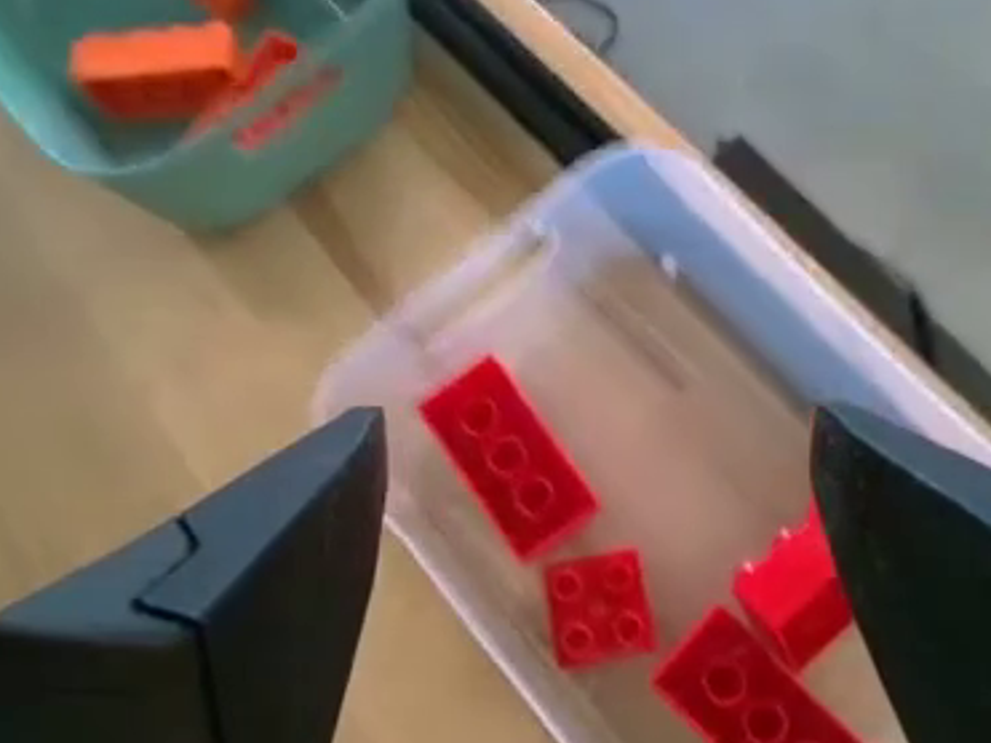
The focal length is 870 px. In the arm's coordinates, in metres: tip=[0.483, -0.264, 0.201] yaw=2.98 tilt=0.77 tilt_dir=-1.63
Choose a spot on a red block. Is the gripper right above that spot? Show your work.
Red block: pixel (524, 479)
Spot straight below the gripper: (611, 577)
Gap right in the image ≈ -0.026 m
Gap up in the image ≈ 0.030 m
Image right, in the arm's axes = (cos(yaw), sin(yaw)) = (cos(2.98), sin(2.98)) = (-0.987, 0.161)
Image up, in the arm's axes = (-sin(yaw), cos(yaw)) = (-0.161, -0.987)
Move = gap right · image right + gap up · image up = -0.026 · (-0.987, 0.161) + 0.030 · (-0.161, -0.987) = (0.021, -0.034) m
Target = tip + move = (0.483, -0.264) + (0.021, -0.034) = (0.504, -0.298) m
Length of the move = √(0.021² + (-0.034)²) = 0.040 m
Lined up (within 0.02 m)? 0.040 ≥ 0.02, so no
